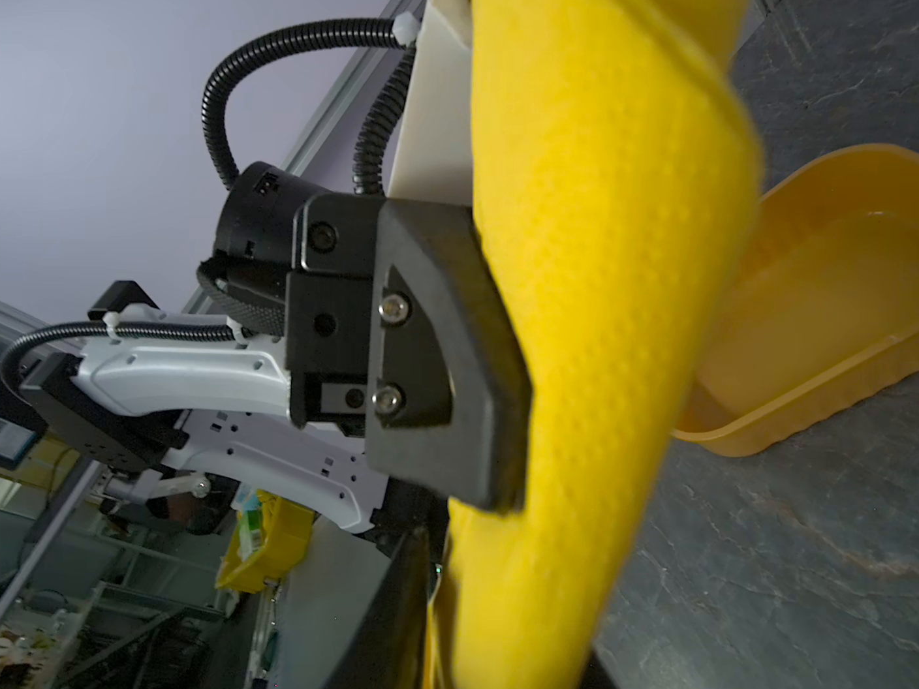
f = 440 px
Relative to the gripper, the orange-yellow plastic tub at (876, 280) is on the right.
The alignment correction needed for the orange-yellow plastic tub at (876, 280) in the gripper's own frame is 32.2 cm to the right and 5.3 cm down.
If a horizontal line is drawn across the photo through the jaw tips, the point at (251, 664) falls below it.
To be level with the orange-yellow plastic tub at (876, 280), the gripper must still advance 24.8 cm.
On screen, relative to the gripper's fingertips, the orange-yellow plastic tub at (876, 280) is higher.
